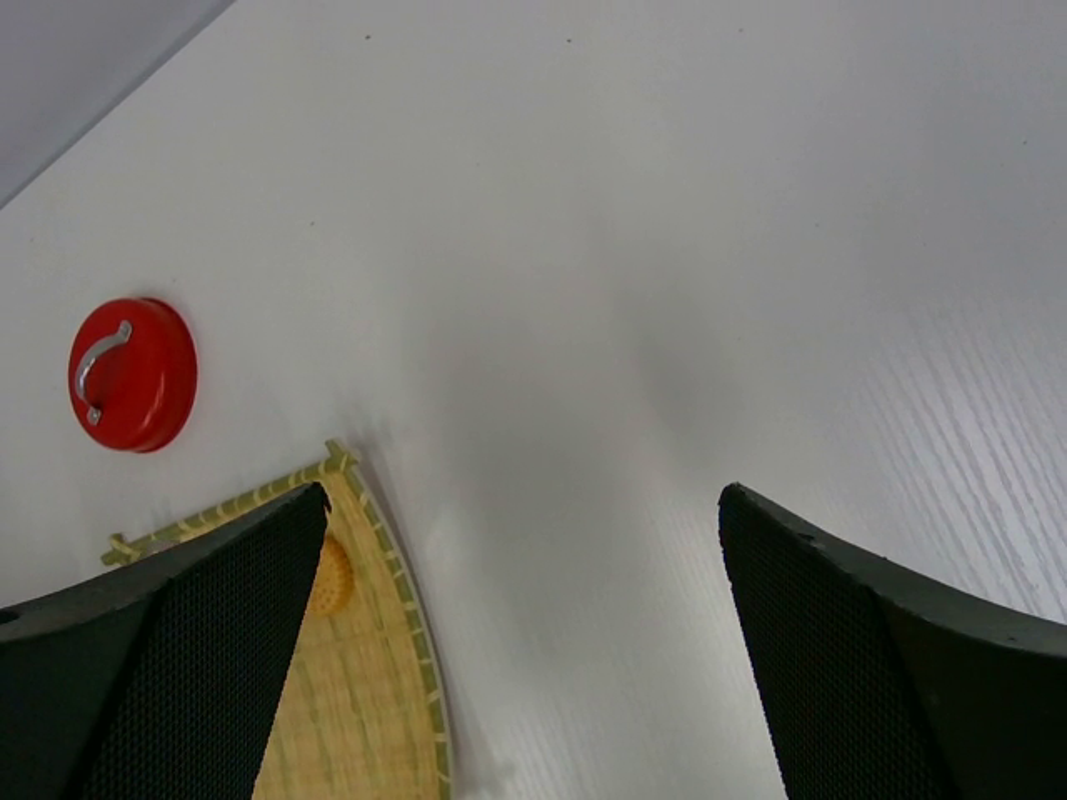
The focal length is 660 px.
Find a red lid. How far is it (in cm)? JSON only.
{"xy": [130, 374], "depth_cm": 43.3}
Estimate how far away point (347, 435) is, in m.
0.388
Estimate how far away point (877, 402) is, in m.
0.277
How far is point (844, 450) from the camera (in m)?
0.282
